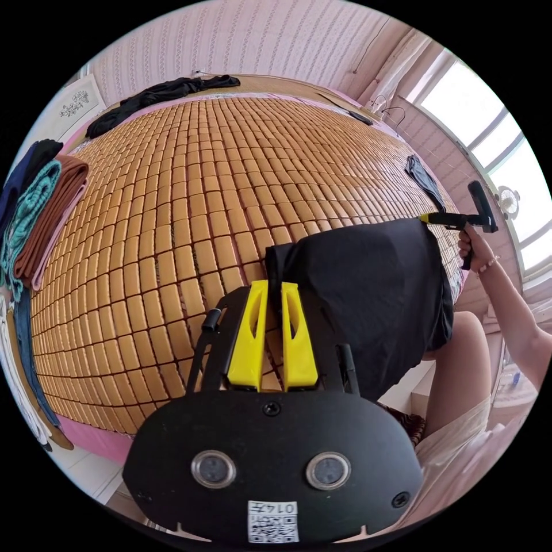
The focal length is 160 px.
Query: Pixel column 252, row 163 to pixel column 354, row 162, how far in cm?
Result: 32 centimetres
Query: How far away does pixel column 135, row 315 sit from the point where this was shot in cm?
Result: 16 centimetres
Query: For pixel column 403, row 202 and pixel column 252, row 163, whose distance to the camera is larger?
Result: pixel column 403, row 202
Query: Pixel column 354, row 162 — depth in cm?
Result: 37 centimetres
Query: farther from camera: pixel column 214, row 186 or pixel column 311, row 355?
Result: pixel column 214, row 186
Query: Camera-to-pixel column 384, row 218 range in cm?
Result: 32 centimetres
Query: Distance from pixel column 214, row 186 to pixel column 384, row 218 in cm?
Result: 37 centimetres
